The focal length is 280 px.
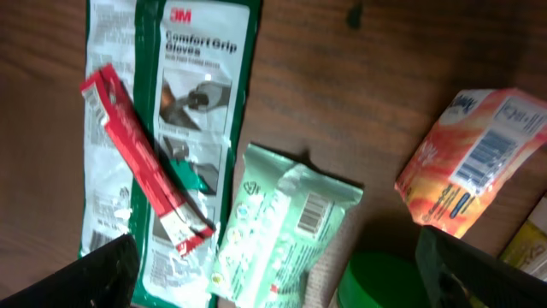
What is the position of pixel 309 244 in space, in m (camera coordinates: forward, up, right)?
(0.183, -0.060, 0.026)

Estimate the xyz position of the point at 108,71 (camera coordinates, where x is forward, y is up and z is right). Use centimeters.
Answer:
(20.7, 6.1, -12.2)

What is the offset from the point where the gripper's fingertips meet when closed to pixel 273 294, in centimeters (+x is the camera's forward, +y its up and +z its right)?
(9.6, -6.3, 0.2)

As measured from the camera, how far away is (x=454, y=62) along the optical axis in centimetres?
16.6

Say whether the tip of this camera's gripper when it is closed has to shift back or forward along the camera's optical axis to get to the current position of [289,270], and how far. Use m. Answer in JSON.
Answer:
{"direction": "forward", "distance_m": 0.091}

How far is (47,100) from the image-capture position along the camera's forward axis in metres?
0.241

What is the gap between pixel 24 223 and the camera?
278 millimetres

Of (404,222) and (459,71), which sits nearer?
(459,71)

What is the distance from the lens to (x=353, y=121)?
185 millimetres

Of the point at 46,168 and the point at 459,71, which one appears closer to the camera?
the point at 459,71

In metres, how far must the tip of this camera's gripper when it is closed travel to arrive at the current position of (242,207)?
0.098

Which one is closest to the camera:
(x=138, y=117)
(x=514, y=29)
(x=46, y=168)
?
(x=514, y=29)

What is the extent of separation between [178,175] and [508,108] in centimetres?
19.6

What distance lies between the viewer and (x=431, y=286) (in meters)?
0.085

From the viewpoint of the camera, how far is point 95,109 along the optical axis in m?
0.211

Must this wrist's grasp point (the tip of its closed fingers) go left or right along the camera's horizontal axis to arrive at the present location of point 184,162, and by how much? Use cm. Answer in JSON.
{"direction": "left", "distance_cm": 6.3}

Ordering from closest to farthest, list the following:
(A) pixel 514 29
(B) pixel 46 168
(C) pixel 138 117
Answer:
1. (A) pixel 514 29
2. (C) pixel 138 117
3. (B) pixel 46 168

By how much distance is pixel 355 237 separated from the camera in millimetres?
201

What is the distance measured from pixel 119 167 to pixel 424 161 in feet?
0.714

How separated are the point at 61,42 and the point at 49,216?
16.5 cm

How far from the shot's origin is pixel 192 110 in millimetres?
193

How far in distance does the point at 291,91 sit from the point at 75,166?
0.206 m

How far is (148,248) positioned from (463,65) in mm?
262

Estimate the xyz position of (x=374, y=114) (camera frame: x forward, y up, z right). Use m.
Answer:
(0.181, 0.025, 0.068)

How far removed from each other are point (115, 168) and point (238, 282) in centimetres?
13.2

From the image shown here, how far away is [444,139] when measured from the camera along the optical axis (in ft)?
0.469

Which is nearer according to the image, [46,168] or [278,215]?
[278,215]
